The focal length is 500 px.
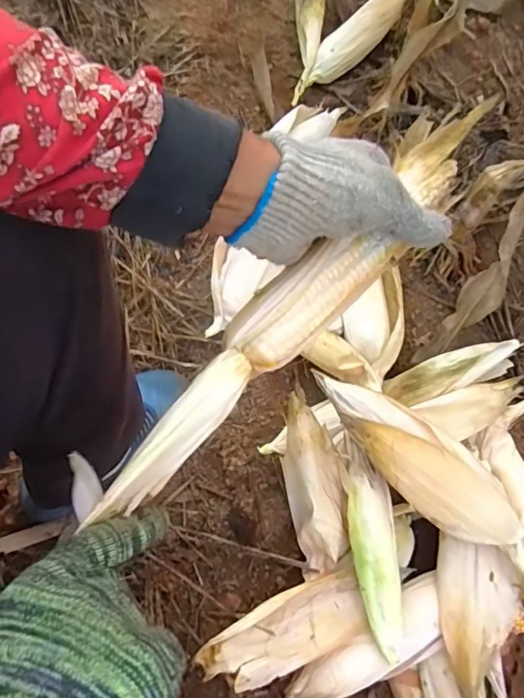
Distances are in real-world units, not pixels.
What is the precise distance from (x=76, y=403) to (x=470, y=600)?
0.494m

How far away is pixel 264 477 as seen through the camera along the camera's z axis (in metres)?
0.660

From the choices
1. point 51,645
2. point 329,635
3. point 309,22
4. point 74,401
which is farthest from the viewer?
point 309,22

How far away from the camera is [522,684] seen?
600 mm

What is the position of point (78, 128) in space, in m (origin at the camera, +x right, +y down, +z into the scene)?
(-0.078, -0.094, 0.214)

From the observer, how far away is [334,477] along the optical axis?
0.599 m

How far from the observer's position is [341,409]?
1.841 feet

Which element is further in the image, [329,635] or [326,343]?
[326,343]

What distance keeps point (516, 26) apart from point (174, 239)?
2.981 feet

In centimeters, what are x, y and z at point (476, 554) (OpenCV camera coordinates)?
(24.7, 23.6, 58.2)

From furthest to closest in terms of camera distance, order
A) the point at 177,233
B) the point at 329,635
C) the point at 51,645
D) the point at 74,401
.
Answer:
the point at 329,635, the point at 74,401, the point at 177,233, the point at 51,645

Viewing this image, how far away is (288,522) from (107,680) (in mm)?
459

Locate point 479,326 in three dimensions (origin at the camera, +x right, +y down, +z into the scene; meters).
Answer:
(0.320, -0.033, 0.744)

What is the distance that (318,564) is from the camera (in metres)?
0.592

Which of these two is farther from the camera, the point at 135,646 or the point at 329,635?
the point at 329,635

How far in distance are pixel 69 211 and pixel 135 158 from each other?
4.2 centimetres

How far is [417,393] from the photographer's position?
643mm

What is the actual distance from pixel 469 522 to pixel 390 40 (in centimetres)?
77.4

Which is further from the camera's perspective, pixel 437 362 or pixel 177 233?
pixel 437 362

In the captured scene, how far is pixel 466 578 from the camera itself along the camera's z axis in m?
0.578

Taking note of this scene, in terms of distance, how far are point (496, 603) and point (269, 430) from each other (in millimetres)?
328

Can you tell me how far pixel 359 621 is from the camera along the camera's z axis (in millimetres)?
565

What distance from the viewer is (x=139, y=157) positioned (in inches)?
8.95
